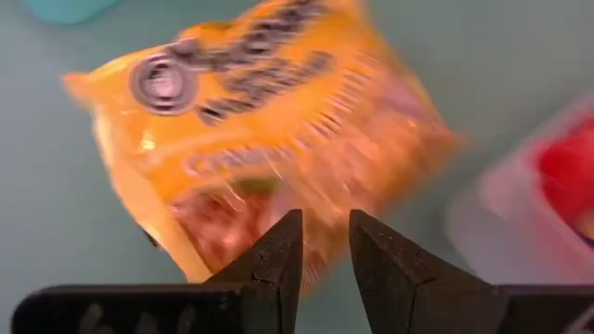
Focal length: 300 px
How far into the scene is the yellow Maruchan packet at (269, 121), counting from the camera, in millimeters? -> Approximately 111mm.
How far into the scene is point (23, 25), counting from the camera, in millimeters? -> Approximately 166mm.
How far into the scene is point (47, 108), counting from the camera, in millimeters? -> Approximately 152mm.
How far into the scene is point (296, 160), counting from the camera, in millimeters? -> Approximately 109mm.
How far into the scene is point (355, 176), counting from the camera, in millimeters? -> Approximately 113mm.
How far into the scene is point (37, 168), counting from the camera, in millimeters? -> Approximately 141mm.
